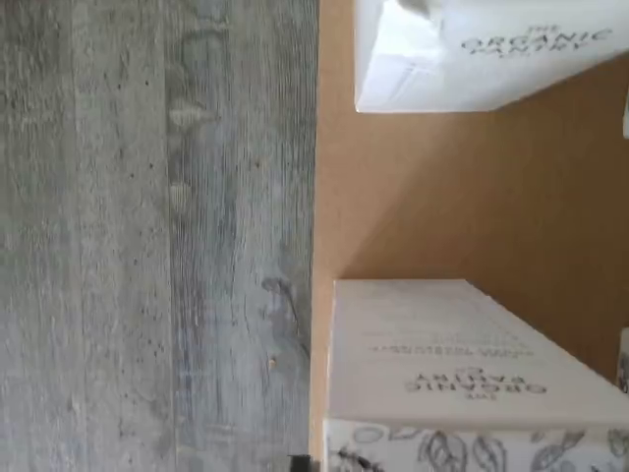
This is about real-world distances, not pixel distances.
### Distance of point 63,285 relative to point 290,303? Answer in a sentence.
A string stretched from point 290,303 to point 63,285 would measure 141 mm.

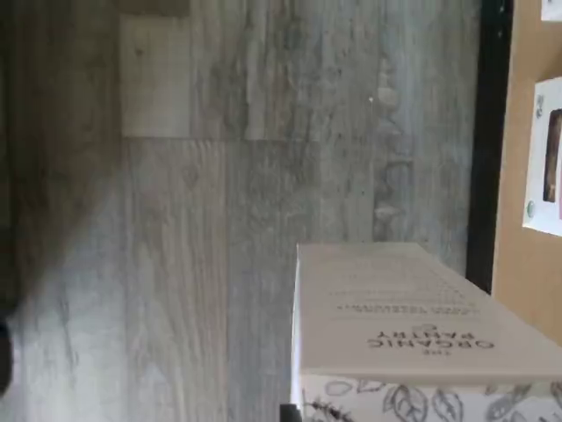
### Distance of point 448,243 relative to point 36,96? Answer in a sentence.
A string stretched from point 36,96 to point 448,243 would measure 410 mm.

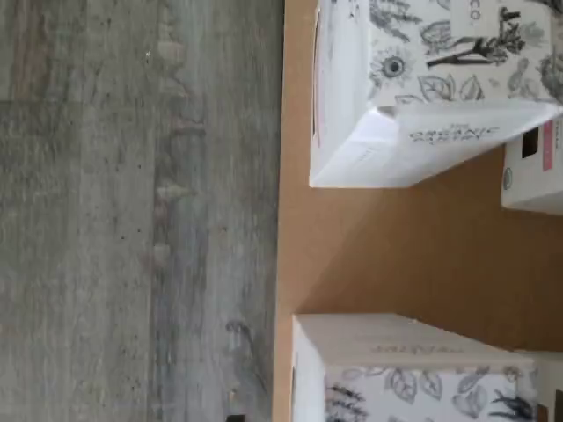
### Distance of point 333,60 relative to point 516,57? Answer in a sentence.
A string stretched from point 516,57 to point 333,60 would measure 88 mm.

